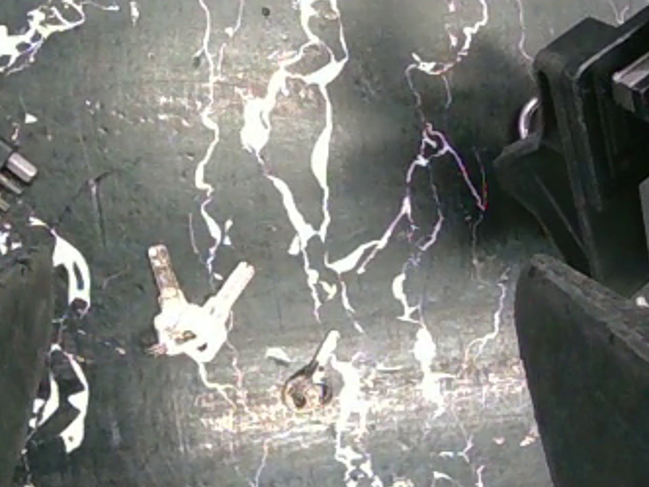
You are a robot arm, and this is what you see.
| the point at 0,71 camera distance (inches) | 12 |
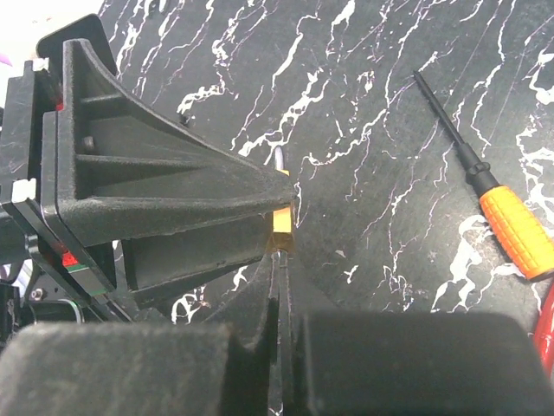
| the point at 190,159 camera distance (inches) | 6 |
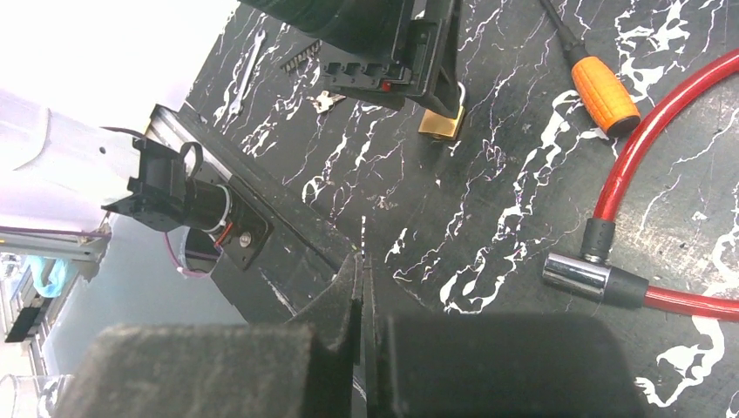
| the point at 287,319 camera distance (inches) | 16 |
